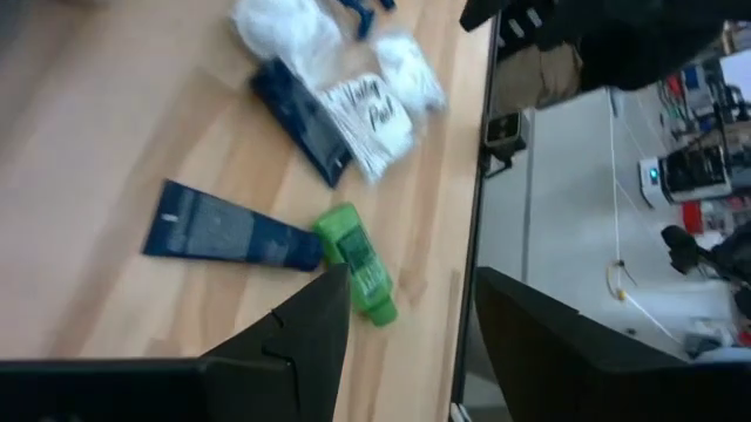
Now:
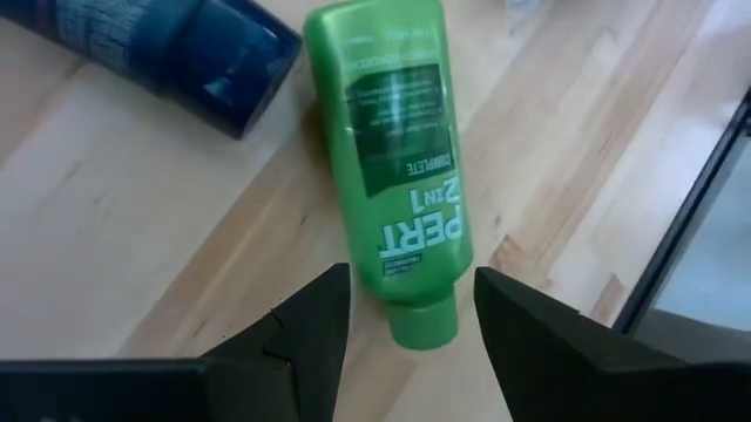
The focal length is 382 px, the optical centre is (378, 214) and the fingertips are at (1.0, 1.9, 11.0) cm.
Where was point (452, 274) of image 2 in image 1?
[386, 293]
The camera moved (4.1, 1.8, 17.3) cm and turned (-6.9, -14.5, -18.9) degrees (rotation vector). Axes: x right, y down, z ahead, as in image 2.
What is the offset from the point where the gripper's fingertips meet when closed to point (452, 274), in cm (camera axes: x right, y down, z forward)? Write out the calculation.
In image 1: (386, 293)
Lens distortion: small, but the parallax is too slight for a reliable depth
Depth by eye ≈ 10.8 cm
Right of the camera = (x − centre x) × depth ÷ focal length = (452 − 378) × 10.8 ÷ 382 = 2.1 cm
Down from the camera = (y − centre y) × depth ÷ focal length = (274 − 214) × 10.8 ÷ 382 = 1.7 cm
Offset = (right, down, depth) − fingertips = (2.1, 1.7, 10.8) − (1.0, 1.9, 11.0) = (1.1, -0.2, -0.2) cm
Is that point where the fingertips would close? yes
